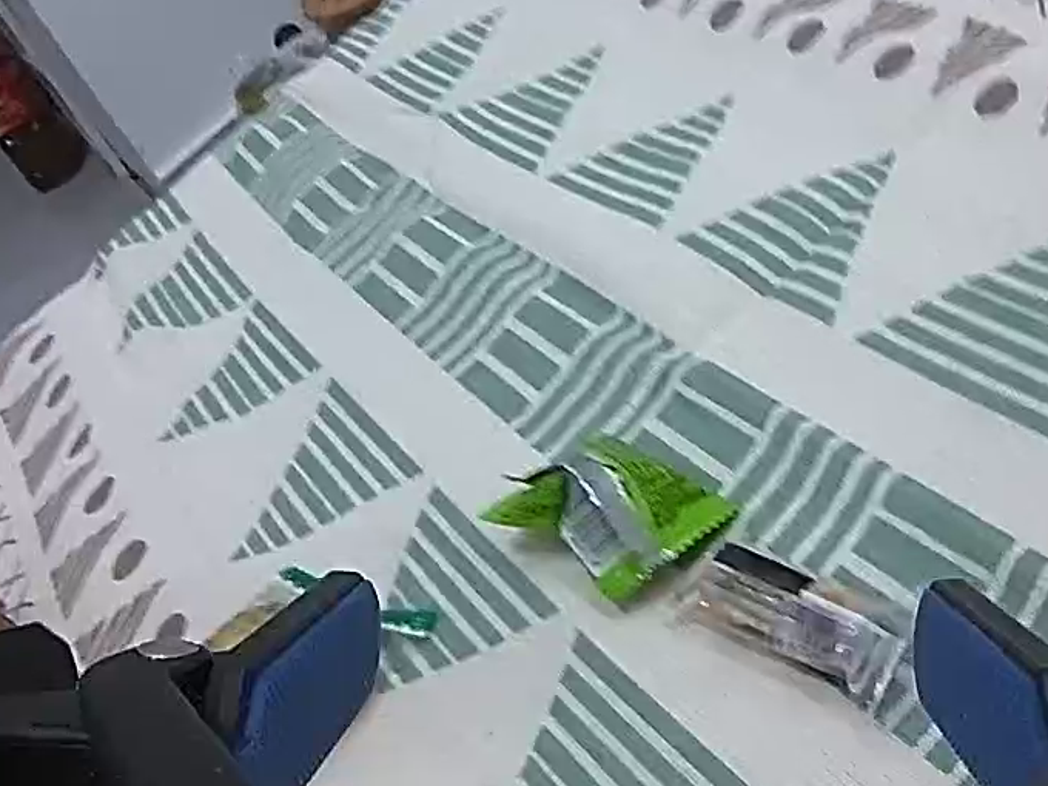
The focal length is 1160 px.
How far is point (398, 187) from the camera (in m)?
0.495
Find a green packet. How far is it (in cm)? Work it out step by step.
Location: (612, 500)
Endpoints: (579, 560), (646, 455)
Size in pixels = sqrt((646 - 579)^2 + (560 - 455)^2) = 125 px
True size ≈ 3.4 cm
Depth = focal length * true size / size in pixels = 1160 * 3.4 / 125 = 31.6 cm
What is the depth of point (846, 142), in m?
0.395
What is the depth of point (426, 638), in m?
0.324
